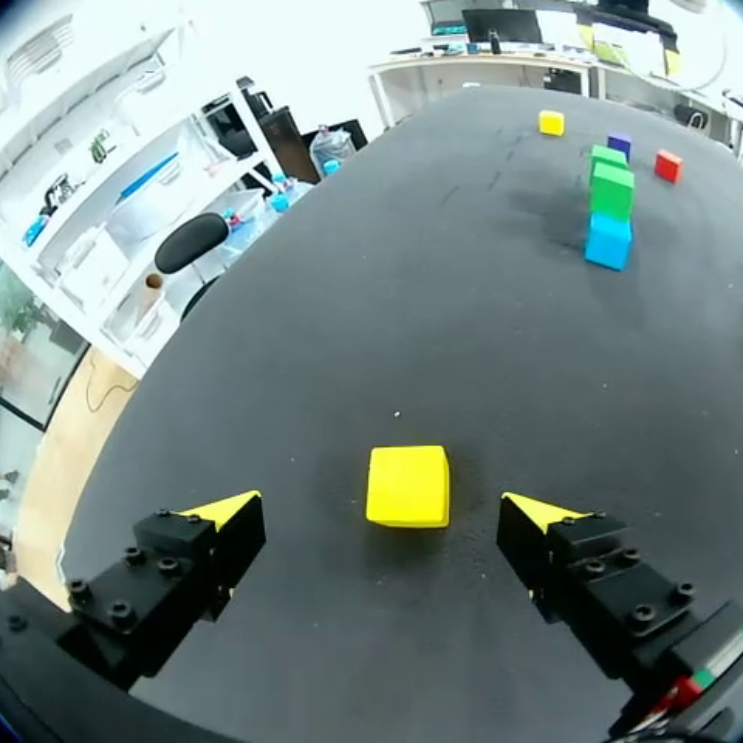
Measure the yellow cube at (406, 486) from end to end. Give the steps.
Real size ≈ 3.1 cm
Edge pixels: (367, 486), (448, 486)
Size in pixels = 448 - 367 = 81 px
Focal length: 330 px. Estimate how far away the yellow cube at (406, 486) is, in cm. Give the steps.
Distance = focal length * real size / size in pixels = 330 * 3.1 / 81 = 12.6 cm
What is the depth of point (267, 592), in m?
0.135
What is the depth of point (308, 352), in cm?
20.9
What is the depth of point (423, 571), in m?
0.126
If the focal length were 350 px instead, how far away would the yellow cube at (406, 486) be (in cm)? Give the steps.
Distance = focal length * real size / size in pixels = 350 * 3.1 / 81 = 13.4 cm
